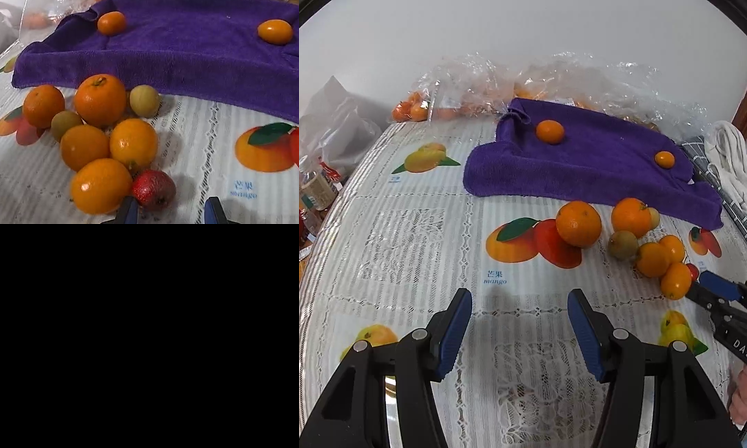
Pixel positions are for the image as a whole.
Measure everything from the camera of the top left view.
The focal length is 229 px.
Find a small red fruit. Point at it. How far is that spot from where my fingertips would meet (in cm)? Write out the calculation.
Where the fingertips would meet: pixel (172, 208), depth ≈ 12.9 cm
Small red fruit: pixel (154, 190), depth ≈ 12.1 cm
Forward = object depth − fingertip depth = 12.1 − 12.9 = -0.8 cm
Right of the fingertips ≈ -1.0 cm
Down from the fingertips ≈ -1.2 cm
Distance = √(forward² + right² + down²) = √((-0.8)² + (-1.0)² + (-1.2)²) = 1.8 cm
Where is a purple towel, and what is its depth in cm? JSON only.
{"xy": [203, 64], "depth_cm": 16.6}
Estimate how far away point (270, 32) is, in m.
0.22
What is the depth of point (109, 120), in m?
0.17
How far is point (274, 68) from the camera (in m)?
0.15
